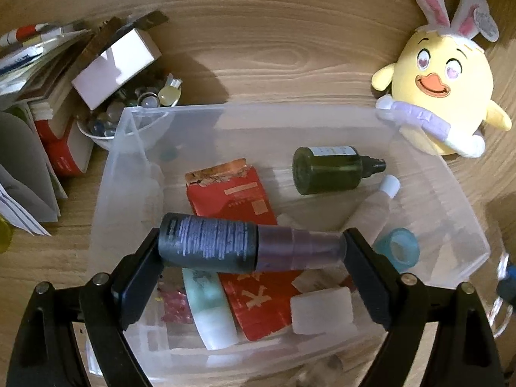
If the arm picks up objects in order from the right of the image to the left, which does it grab first, the white block at <321, 310> or the red packet at <232, 192>?
Answer: the white block
The teal tape roll should sit in the middle of the final image. Trimming is not allowed, only adding canvas: which side, left or right?
Answer: right
Suppose the white block at <321, 310> slid a tiny bit left within the picture. Would its on-screen distance from the dark spray bottle at <213, 243> grow?
Answer: no
Looking at a transparency of this image from the side where it reads correctly, is the yellow chick plush to the right or left?
Answer: right
To drag the yellow chick plush away from the red packet at <232, 192>, should I pull it leftward in the picture?
Answer: no
After exchanging the two side halves of this picture, would the right half contain the teal tape roll?
Answer: no
